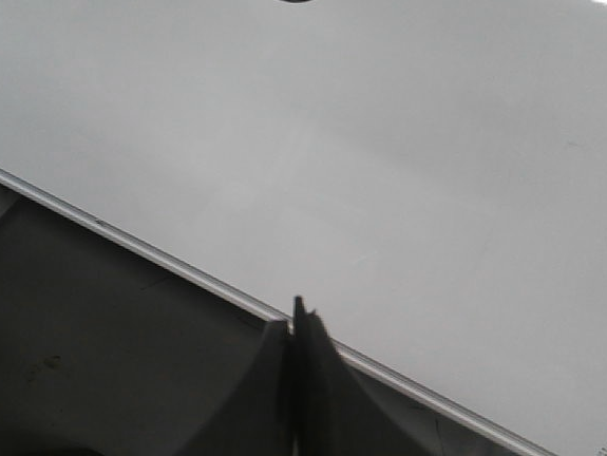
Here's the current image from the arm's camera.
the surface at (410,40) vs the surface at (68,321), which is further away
surface at (68,321)
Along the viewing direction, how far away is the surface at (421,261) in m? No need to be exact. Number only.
0.43
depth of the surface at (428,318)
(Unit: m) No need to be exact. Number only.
0.45
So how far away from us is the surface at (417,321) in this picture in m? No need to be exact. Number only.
0.46
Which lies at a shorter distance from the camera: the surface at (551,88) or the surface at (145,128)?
surface at (551,88)
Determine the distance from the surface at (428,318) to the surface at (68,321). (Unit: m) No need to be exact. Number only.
1.03
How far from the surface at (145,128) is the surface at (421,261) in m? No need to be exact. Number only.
0.28
